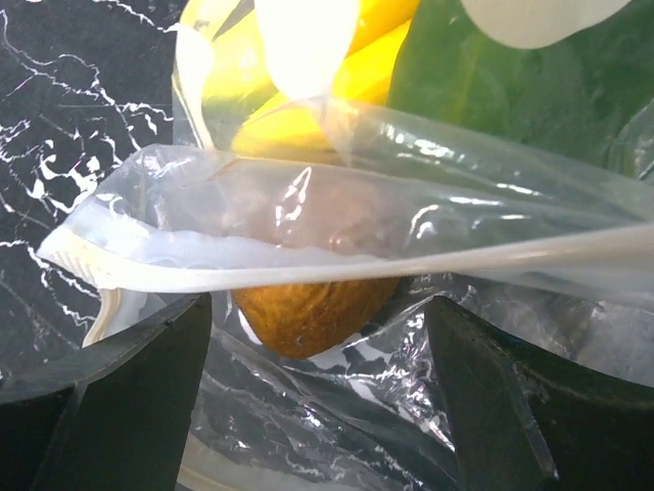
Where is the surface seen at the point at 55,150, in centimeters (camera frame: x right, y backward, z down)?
(-13.7, -22.1, -4.8)

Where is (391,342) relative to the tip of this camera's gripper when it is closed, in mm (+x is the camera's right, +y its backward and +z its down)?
(28, -18, 17)

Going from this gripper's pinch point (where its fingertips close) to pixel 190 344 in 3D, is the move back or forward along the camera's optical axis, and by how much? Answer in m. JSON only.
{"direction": "back", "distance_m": 0.024}

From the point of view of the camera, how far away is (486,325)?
111mm

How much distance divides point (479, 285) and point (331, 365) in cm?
6.4

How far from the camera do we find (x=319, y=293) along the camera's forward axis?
0.130 m

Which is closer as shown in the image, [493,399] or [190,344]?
[493,399]

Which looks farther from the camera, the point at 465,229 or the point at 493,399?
the point at 465,229

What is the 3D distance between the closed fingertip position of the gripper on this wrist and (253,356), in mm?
48

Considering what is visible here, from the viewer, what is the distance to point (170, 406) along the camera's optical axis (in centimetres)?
10.9

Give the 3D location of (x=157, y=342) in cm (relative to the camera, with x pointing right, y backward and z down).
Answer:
(-3.9, -10.1, 2.2)

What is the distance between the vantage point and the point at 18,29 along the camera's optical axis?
0.239 meters

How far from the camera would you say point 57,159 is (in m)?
0.220

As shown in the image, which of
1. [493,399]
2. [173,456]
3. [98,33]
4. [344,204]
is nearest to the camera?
[493,399]

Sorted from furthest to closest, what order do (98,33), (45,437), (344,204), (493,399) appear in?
1. (98,33)
2. (344,204)
3. (493,399)
4. (45,437)

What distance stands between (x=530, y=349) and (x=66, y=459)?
0.295ft

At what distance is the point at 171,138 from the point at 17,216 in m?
0.093

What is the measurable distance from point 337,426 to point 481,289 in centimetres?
7.5

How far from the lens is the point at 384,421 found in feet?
0.541

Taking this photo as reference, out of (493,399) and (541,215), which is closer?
(493,399)

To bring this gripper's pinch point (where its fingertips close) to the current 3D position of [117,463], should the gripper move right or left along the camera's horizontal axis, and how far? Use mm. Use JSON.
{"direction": "left", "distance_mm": 37}

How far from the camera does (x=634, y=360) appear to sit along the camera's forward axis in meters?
0.149

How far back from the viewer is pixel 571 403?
63mm

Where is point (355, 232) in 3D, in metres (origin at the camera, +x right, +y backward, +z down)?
(0.008, -0.133, -0.004)

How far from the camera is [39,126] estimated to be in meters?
0.226

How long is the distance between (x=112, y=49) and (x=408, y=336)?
0.200 metres
